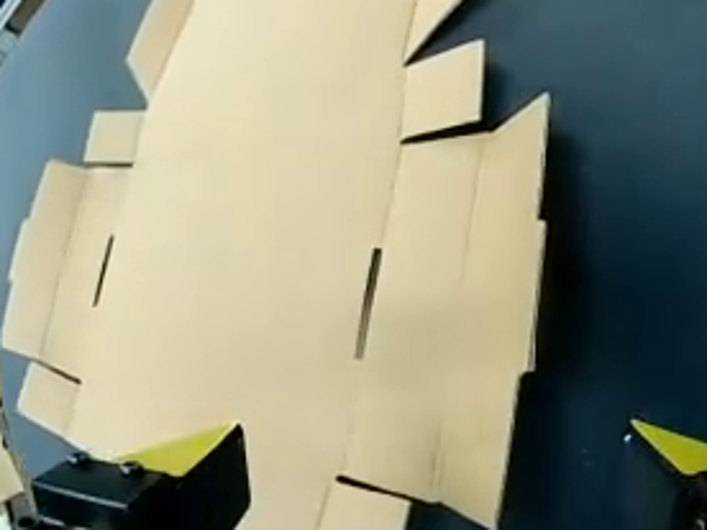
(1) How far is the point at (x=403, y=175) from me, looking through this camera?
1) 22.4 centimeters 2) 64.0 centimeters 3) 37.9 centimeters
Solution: 1)
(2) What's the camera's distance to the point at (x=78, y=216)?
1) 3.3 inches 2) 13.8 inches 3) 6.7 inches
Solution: 2)
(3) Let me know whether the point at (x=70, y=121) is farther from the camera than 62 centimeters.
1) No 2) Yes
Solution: 1)
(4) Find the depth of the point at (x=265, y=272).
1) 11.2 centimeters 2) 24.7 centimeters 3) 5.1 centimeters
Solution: 2)
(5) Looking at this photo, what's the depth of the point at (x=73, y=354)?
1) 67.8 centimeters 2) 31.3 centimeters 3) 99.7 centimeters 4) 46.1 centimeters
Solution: 2)
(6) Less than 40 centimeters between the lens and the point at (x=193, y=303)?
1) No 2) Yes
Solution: 2)
